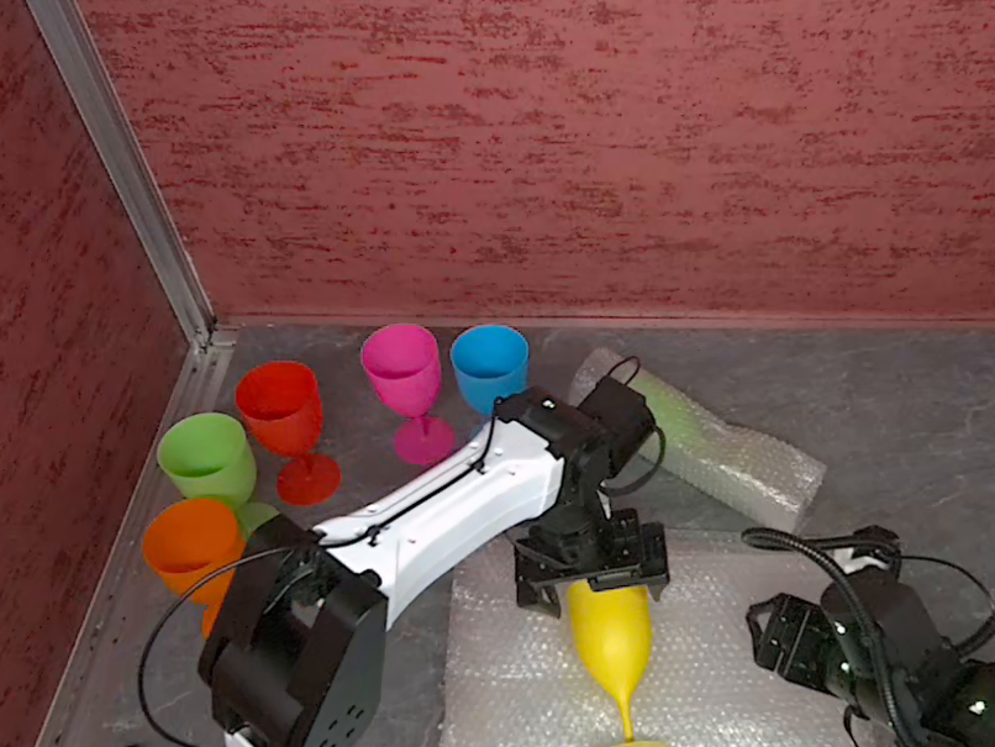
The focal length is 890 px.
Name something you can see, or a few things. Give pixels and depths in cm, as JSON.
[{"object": "red wine glass", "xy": [280, 408], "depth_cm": 91.5}]
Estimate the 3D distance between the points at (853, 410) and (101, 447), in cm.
90.9
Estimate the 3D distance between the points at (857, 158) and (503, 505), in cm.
68.9
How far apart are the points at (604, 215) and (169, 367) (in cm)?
62.0
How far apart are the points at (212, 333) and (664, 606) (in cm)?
75.1
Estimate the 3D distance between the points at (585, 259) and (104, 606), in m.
0.71
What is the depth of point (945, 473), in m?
1.09
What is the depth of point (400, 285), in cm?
120.9
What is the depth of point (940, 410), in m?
1.15
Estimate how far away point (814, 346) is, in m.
1.22
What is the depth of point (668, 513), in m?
1.04
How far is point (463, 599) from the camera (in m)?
0.93
